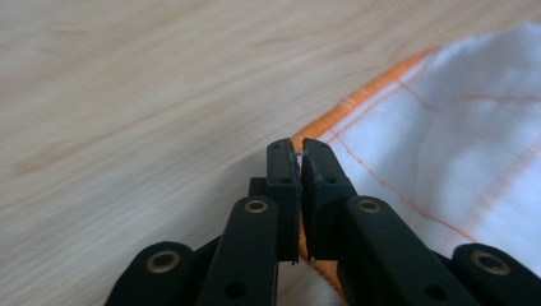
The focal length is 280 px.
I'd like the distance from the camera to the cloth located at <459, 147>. 12.6 centimeters.
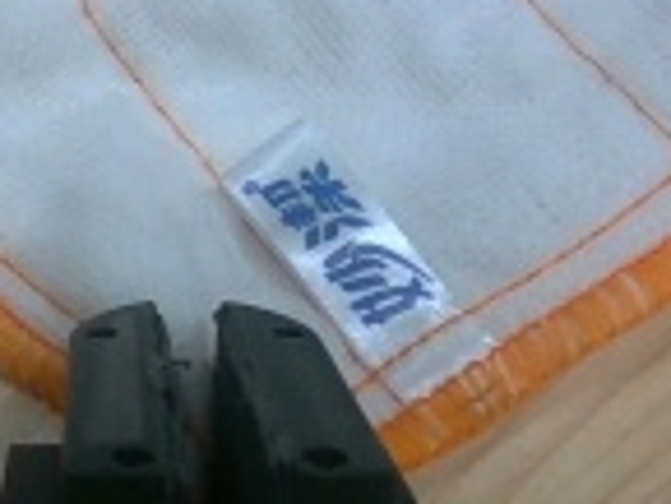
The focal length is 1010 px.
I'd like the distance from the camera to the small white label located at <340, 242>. 10.8 centimeters.
